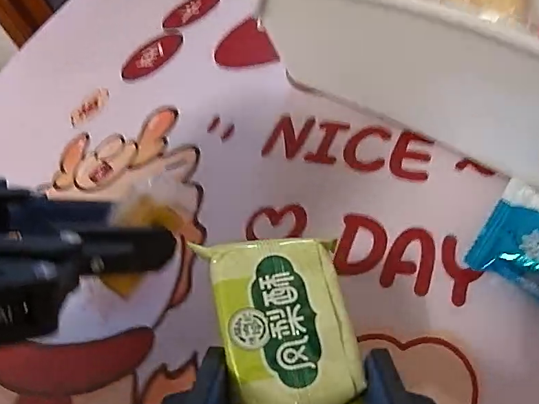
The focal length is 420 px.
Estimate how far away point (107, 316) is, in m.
0.206
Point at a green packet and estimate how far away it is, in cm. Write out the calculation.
Position in the image: (293, 358)
Edge pixels: (225, 349), (352, 328)
Apparent size = √((352 − 225)² + (349 − 328)²) = 129 px
Real size ≈ 3.5 cm
Depth = focal length × real size ÷ apparent size = 420 × 3.5 ÷ 129 = 11.4 cm
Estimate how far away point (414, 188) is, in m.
0.198
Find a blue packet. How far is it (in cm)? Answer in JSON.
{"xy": [530, 239], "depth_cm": 15.2}
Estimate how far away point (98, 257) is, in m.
0.126
